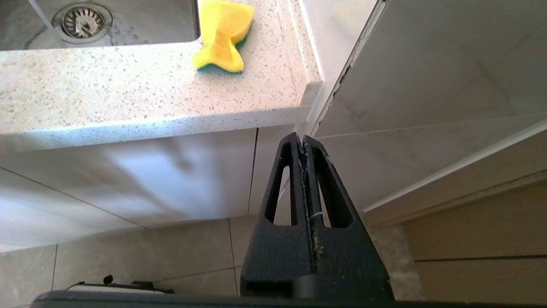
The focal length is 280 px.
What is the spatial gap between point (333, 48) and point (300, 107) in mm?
85

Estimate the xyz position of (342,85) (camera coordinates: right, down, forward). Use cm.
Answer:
(6.3, -6.5, 25.7)

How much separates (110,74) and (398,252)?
1.407 meters

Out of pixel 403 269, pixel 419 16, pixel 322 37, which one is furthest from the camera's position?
pixel 403 269

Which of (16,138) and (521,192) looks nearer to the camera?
(16,138)

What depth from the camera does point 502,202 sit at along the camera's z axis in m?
0.808

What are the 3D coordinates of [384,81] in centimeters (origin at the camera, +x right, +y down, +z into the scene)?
(10.6, -7.1, 26.6)

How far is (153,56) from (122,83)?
4.8cm

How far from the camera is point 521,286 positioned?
31.23 inches

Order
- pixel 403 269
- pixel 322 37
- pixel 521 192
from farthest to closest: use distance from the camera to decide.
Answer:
pixel 403 269
pixel 521 192
pixel 322 37

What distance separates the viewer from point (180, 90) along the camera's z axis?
0.309 meters

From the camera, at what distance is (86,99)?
0.293 metres

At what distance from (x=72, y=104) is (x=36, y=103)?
0.115 feet

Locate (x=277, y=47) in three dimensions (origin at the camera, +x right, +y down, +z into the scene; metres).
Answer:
(0.003, -0.133, 0.340)

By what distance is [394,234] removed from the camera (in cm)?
137.3

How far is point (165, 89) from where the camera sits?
0.307 m

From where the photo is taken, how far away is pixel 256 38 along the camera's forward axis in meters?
0.343

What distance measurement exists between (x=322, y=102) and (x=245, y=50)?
0.388ft

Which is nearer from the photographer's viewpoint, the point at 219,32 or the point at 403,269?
the point at 219,32

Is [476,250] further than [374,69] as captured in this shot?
Yes

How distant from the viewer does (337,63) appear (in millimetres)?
247

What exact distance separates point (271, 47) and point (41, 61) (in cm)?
26.1

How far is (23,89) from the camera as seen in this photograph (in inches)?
11.36
